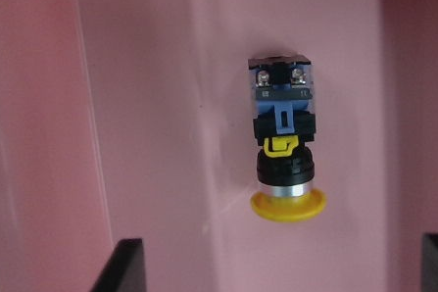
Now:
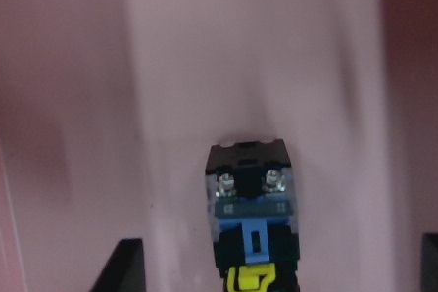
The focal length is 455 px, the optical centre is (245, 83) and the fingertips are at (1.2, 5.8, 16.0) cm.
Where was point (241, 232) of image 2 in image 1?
[273, 111]
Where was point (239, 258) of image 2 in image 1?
[272, 131]
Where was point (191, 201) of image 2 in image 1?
[230, 102]
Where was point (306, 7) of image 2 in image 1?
out of view
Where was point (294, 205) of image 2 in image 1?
[312, 92]
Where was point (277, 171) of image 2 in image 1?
[300, 70]
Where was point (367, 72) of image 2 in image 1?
[367, 6]
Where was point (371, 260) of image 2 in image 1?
[367, 150]
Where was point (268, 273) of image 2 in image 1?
[293, 141]
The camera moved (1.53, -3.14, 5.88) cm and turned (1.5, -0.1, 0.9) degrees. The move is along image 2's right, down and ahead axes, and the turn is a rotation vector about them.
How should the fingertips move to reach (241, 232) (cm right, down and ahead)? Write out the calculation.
Match in image 1: (273, 111)
Lens distortion: small
Corrected for the turn = (273, 111) rotated by (-1.5, 0.1, -0.9) degrees = (274, 123)
Shift in y = 123 - 232 = -109 px
Pixels from centre = 123 - 83 = 40 px
Depth = (focal length * move down - pixels from centre * move ahead) / shift = (455 * (-3.14) - 40 * 5.88) / (-109) = (-1428.7 - 235.2) / (-109) = -1663.9 / (-109) = 15.3 cm
Right of the camera = (x - centre x) * depth / focal length = (241 - 245) * 15.3 / 455 = -0.1 cm
Down from the camera = (y - centre y) * depth / focal length = (232 - 83) * 15.3 / 455 = 5.0 cm
Offset = (right, down, depth) - fingertips = (-0.1, 5.0, 15.3) - (1.2, 5.8, 16.0) = (-1.3, -0.8, -0.7) cm
Is that point where the fingertips would close? yes
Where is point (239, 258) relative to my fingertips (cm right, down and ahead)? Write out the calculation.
Match in image 1: (272, 131)
Lens distortion: small
Corrected for the turn = (272, 131) rotated by (-1.5, 0.1, -0.9) degrees = (274, 143)
Shift in y = 143 - 258 = -115 px
Pixels from centre = 143 - 83 = 60 px
Depth = (focal length * move down - pixels from centre * move ahead) / shift = (455 * (-3.14) - 60 * 5.88) / (-115) = (-1428.7 - 352.8) / (-115) = -1781.5 / (-115) = 15.5 cm
Right of the camera = (x - centre x) * depth / focal length = (239 - 245) * 15.5 / 455 = -0.2 cm
Down from the camera = (y - centre y) * depth / focal length = (258 - 83) * 15.5 / 455 = 6.0 cm
Offset = (right, down, depth) - fingertips = (-0.2, 6.0, 15.5) - (1.2, 5.8, 16.0) = (-1.4, 0.2, -0.5) cm
Is that point where the fingertips would close? yes
